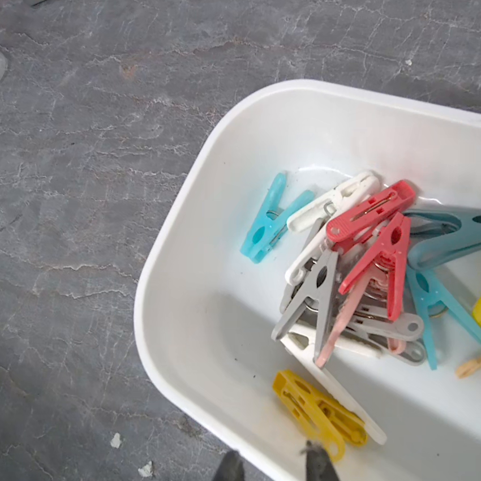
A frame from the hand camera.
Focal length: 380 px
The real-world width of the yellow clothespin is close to 2.3 centimeters.
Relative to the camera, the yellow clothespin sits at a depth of 19.4 centimeters.
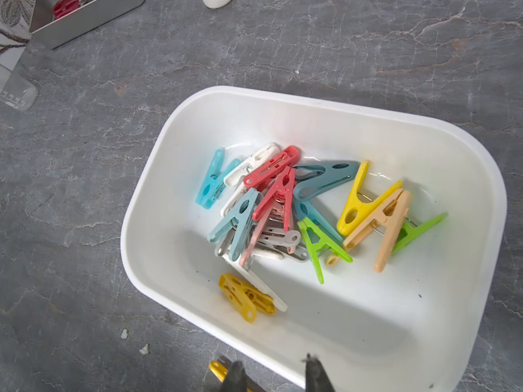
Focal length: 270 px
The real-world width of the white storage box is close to 16.3 centimeters.
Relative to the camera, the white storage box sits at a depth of 22.6 centimeters.
